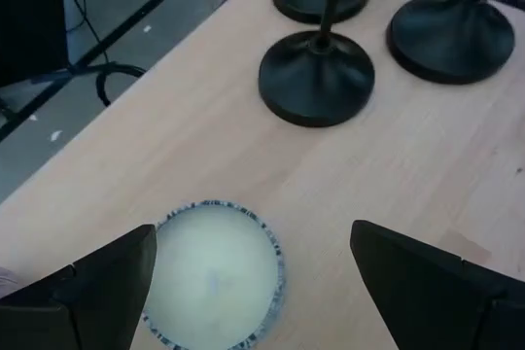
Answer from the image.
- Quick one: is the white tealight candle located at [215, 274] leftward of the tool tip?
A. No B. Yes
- B. Yes
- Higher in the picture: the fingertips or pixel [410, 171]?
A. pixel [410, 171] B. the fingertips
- A. pixel [410, 171]
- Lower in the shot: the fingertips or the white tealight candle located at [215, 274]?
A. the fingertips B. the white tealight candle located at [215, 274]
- B. the white tealight candle located at [215, 274]
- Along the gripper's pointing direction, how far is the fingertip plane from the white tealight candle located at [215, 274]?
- 0.9 centimeters
